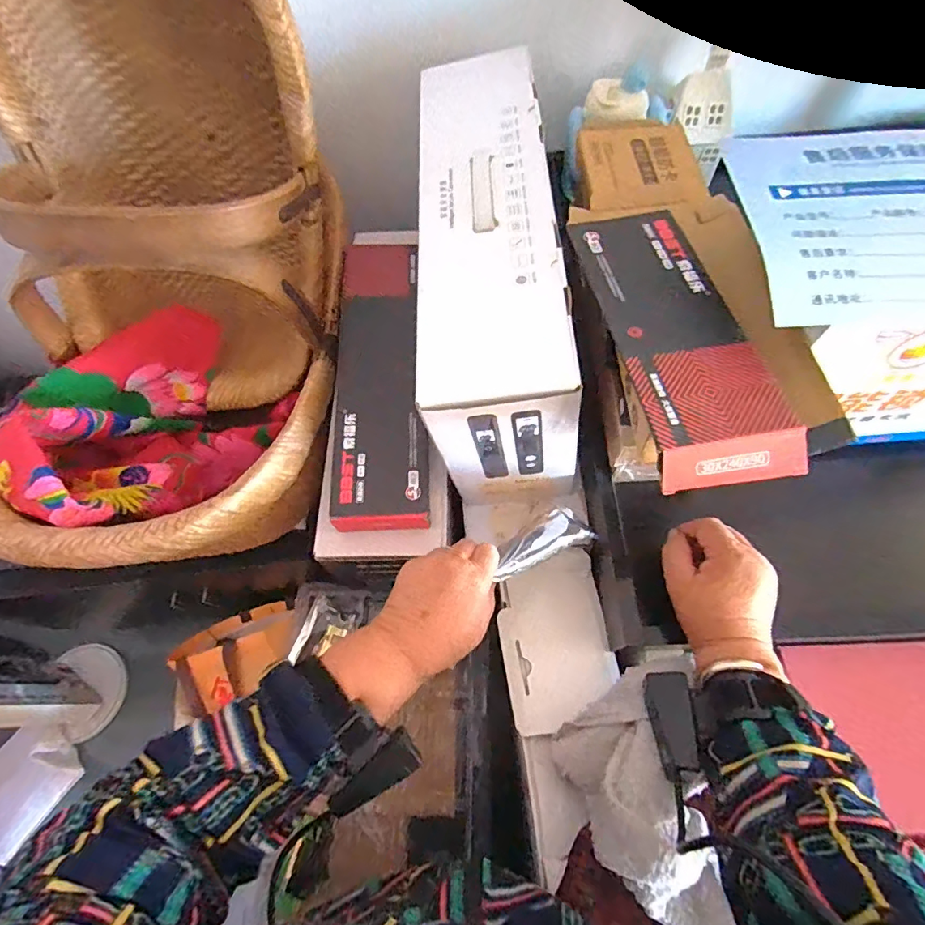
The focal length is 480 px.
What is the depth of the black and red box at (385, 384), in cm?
59.0
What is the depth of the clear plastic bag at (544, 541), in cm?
47.5
